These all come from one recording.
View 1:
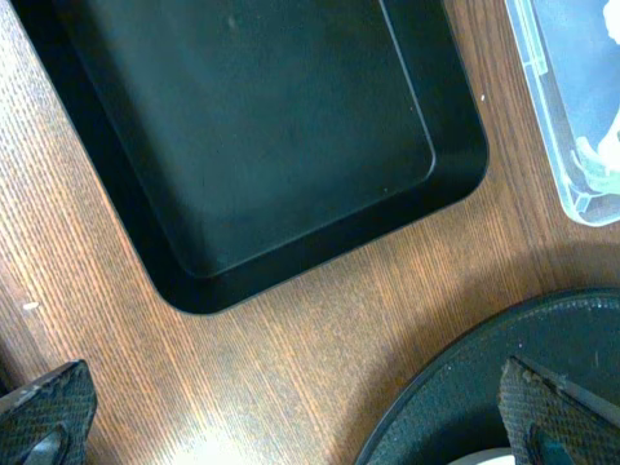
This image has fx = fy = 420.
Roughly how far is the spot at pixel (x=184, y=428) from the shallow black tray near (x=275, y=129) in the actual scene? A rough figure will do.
188mm or so.
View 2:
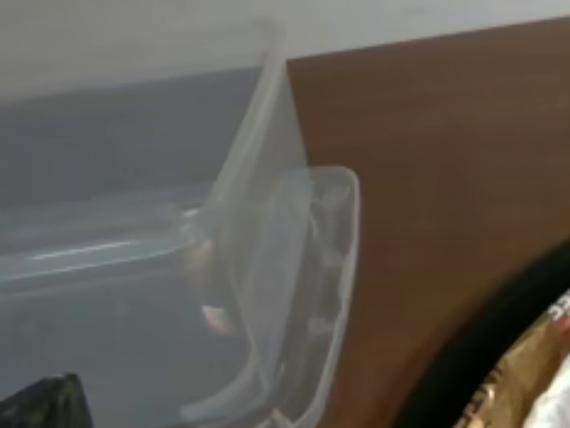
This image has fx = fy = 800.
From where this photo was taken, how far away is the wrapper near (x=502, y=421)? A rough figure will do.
255mm.
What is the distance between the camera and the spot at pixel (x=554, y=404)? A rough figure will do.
Roughly 247mm from the viewpoint.
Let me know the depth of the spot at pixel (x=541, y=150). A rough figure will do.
441mm, roughly.
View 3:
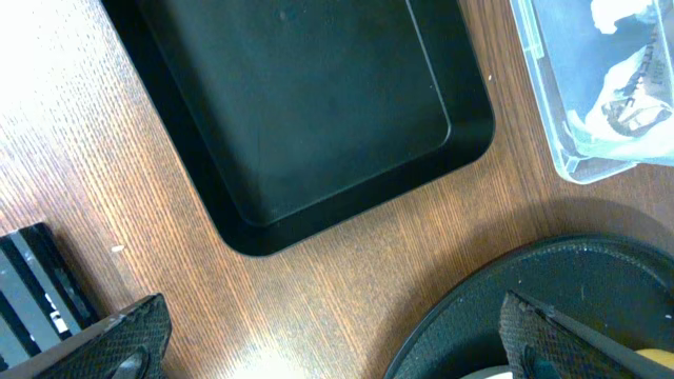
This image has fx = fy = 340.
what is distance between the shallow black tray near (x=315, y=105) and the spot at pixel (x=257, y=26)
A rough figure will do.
Roughly 63mm.
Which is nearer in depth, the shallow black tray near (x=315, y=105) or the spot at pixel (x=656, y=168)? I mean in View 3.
Should be the shallow black tray near (x=315, y=105).
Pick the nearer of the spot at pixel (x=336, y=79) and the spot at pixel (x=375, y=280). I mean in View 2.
The spot at pixel (x=375, y=280) is closer to the camera.
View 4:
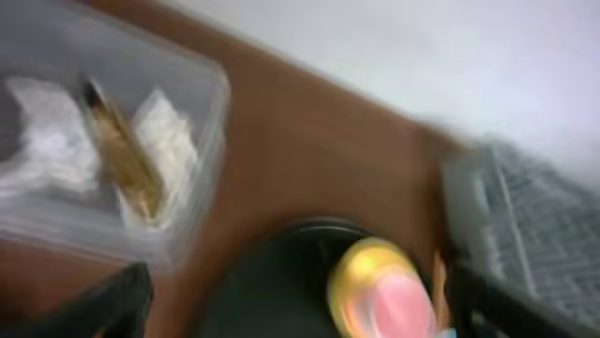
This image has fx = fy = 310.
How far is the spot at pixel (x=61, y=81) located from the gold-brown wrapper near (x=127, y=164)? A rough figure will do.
My estimate is 143mm.
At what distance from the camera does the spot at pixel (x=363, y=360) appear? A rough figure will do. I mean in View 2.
Estimated at 350mm.
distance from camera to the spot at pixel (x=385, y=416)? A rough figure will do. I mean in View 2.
It's about 322mm away.
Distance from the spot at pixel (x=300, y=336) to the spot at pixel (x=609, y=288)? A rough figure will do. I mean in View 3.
That's roughly 277mm.
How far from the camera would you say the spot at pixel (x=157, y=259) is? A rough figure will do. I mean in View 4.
The spot at pixel (x=157, y=259) sits about 313mm away.
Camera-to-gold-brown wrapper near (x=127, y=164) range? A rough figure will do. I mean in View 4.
Roughly 316mm.
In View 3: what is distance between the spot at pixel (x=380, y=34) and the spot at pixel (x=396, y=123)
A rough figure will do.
approx 63mm
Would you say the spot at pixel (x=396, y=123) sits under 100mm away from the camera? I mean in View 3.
No
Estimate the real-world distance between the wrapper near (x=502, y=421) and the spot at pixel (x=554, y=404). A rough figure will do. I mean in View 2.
approx 18mm
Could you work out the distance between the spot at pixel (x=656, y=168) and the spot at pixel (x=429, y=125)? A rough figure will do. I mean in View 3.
Looks like 223mm.
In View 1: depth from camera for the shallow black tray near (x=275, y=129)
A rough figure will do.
241mm, roughly.
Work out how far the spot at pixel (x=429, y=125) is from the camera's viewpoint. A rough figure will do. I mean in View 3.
About 256mm.
